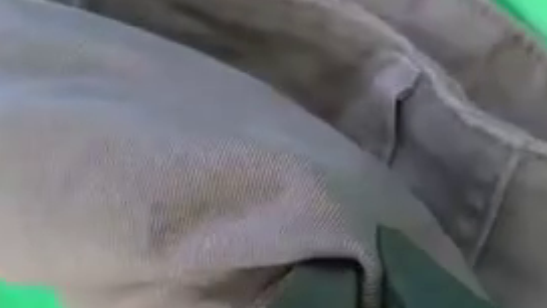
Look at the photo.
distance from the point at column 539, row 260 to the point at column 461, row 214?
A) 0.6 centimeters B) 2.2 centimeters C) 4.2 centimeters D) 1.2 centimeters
B)
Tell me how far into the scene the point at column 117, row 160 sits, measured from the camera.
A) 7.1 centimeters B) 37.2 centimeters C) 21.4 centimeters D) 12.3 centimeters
D)
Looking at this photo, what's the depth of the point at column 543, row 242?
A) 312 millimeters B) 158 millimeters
B)
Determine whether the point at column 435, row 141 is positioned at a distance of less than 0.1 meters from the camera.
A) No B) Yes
A)
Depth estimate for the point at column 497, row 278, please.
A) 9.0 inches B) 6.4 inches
B)
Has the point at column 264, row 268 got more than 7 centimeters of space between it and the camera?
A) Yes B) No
A)
